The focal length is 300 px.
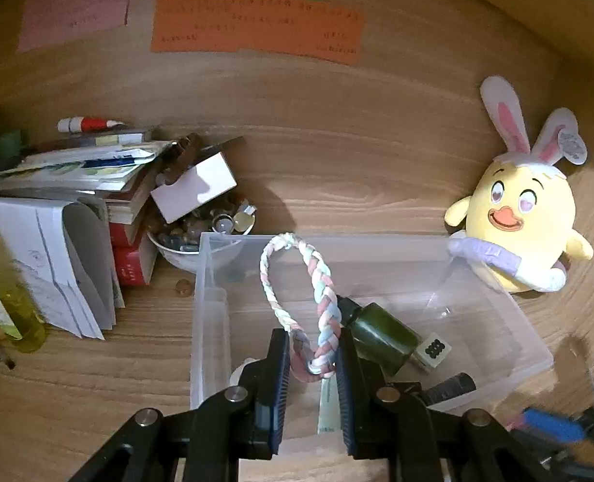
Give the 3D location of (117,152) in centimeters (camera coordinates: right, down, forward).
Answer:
(-13.6, -6.9, 18.8)

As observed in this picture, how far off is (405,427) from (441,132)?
0.36m

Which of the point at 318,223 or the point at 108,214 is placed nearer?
the point at 108,214

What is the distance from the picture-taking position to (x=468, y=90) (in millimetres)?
294

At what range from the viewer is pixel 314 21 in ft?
0.78

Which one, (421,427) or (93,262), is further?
(93,262)

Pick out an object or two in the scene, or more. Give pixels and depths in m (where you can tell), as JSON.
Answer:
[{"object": "clear bin", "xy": [488, 299]}, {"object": "pale green tube", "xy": [328, 407], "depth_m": 0.182}, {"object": "dark green glass bottle", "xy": [384, 337]}, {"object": "dark cylinder", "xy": [452, 386], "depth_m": 0.179}]

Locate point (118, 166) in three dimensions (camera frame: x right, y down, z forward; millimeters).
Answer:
(-130, -56, 183)

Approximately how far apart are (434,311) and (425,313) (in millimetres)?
13

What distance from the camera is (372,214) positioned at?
38.8 cm

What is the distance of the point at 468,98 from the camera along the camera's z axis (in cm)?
30.2

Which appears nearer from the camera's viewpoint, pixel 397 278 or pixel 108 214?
pixel 108 214

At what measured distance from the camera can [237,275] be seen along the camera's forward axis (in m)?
0.25

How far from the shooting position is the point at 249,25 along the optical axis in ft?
0.76

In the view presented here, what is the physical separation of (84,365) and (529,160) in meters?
0.52

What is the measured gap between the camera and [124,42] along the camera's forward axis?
8.27 inches

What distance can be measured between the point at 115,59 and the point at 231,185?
19.2 cm

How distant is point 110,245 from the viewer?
0.22 meters
